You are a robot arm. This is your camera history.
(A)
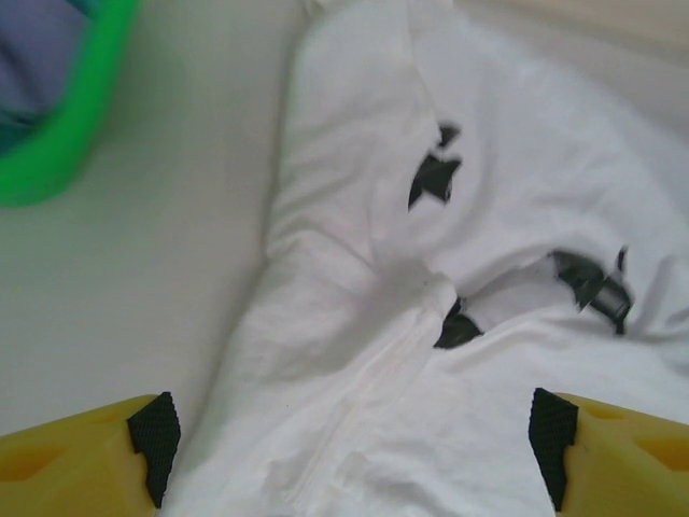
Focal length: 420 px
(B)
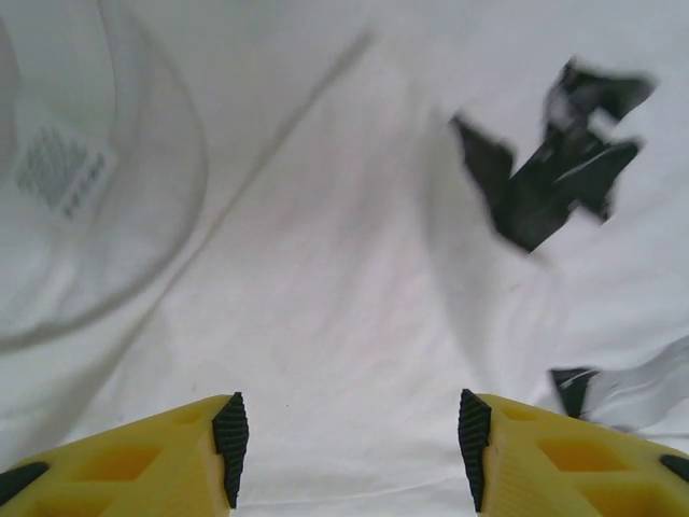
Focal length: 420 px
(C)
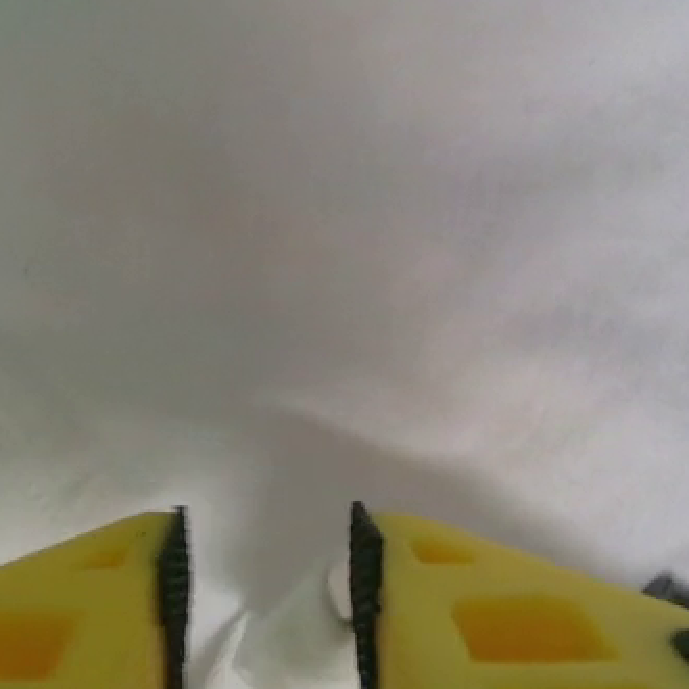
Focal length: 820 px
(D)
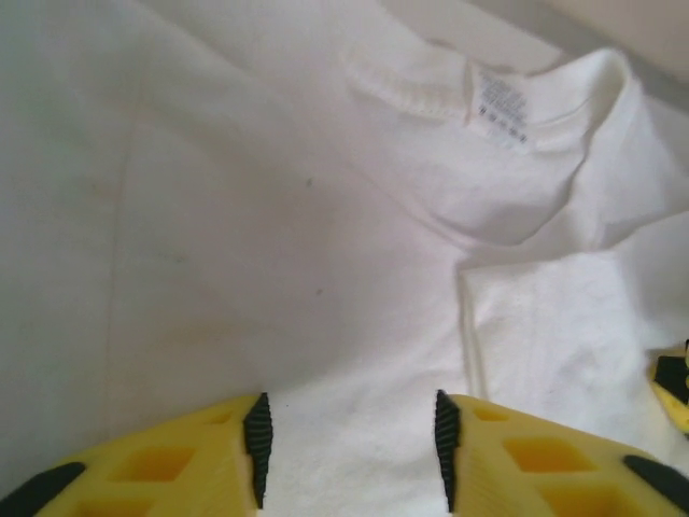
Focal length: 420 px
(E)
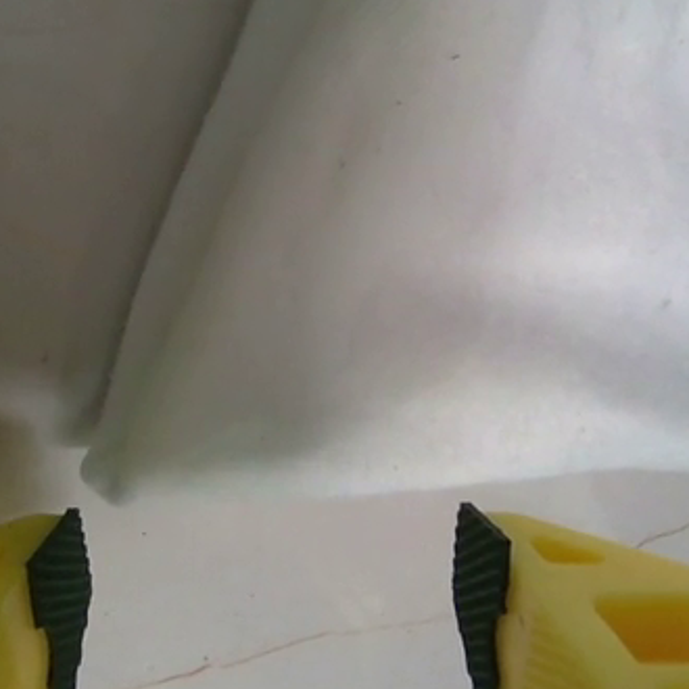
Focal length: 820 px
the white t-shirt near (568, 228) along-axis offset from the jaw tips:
1.9 in
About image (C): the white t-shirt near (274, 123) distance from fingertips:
2.2 in
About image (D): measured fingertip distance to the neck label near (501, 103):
5.0 in
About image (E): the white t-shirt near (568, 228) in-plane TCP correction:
Right: 1.9 in / up: 0.7 in
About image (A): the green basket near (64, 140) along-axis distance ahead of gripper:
4.7 in
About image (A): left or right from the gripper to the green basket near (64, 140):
Left
